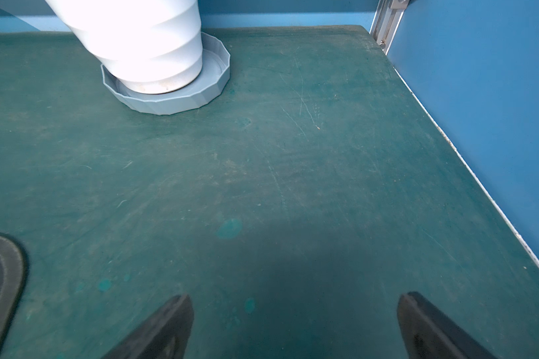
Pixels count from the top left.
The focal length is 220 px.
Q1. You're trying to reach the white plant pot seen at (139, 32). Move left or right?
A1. Left.

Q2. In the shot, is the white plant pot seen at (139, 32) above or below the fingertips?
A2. Above.

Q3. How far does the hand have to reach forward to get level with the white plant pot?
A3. 149 mm.

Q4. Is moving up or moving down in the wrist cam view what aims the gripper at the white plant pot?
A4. Up.

